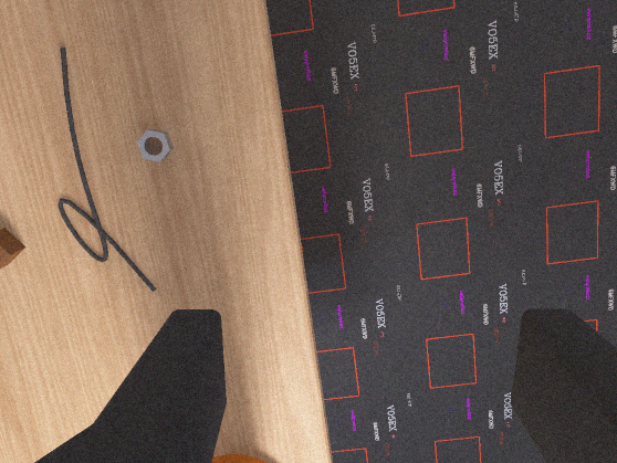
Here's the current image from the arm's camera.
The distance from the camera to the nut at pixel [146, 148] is thirty-four centimetres.
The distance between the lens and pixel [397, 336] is one hundred eleven centimetres.
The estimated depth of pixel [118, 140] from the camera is thirty-four centimetres.
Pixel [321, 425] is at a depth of forty centimetres.
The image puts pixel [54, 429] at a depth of forty centimetres.
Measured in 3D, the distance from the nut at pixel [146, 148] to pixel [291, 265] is thirteen centimetres.
